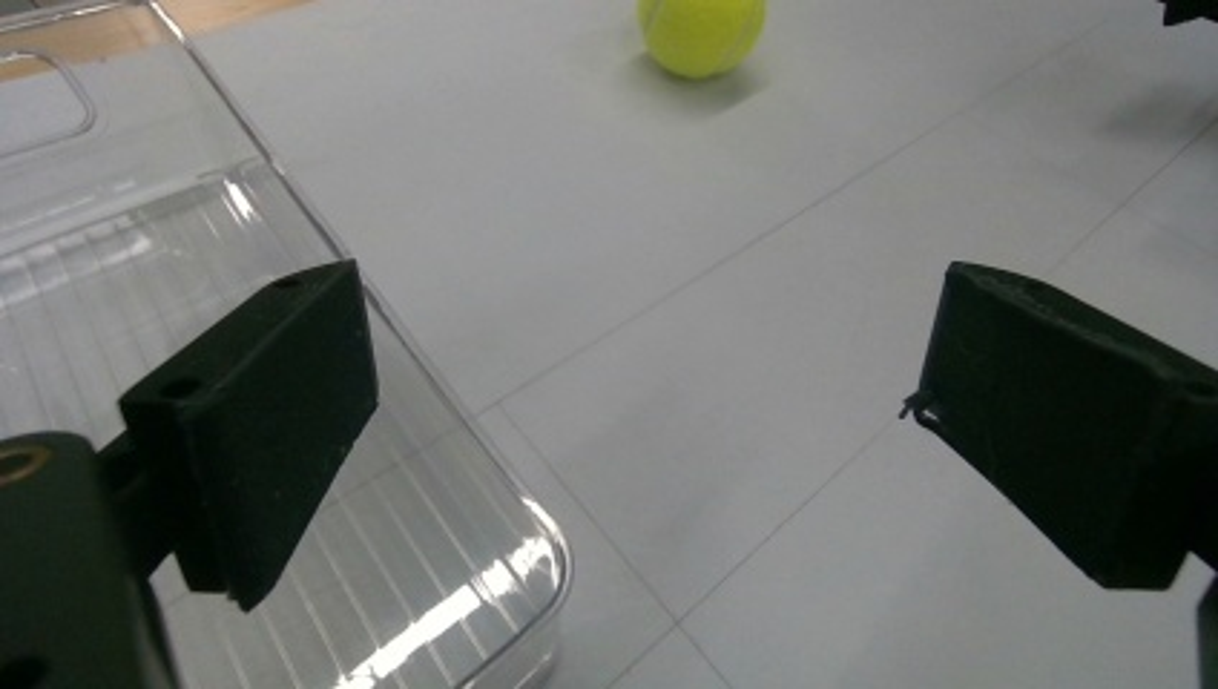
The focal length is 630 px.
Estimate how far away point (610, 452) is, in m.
0.21
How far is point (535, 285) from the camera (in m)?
0.25
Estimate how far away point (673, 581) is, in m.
0.18
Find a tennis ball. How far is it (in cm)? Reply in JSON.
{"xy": [699, 33], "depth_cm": 30.6}
